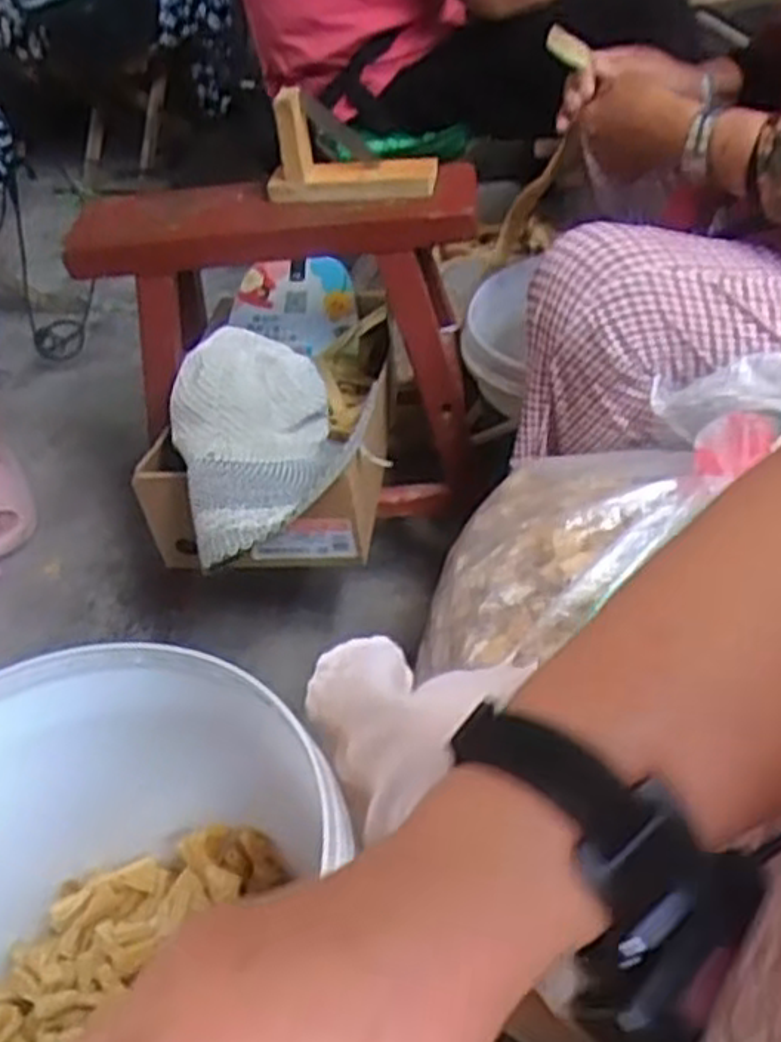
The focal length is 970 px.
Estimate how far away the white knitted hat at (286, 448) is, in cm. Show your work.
Edge pixels: (223, 326), (223, 565)
Actual size across the view ≈ 21.1 cm
Size in the image = 565 − 326 = 239 px
Distance from the camera = focal length × actual size ÷ size in the image = 970 × 21.1 ÷ 239 = 85.6 cm
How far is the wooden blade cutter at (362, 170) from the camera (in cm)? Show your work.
Edge pixels: (268, 180), (437, 180)
Actual size across the view ≈ 15.6 cm
Size in the image = 437 − 268 = 169 px
Distance from the camera = focal length × actual size ÷ size in the image = 970 × 15.6 ÷ 169 = 89.5 cm
